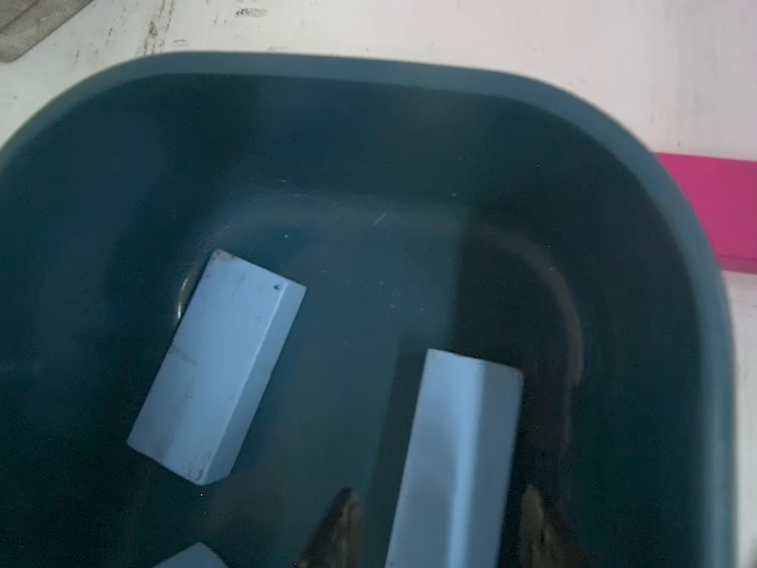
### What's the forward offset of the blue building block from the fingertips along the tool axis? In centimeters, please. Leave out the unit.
2.2

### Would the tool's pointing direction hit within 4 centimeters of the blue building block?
Yes

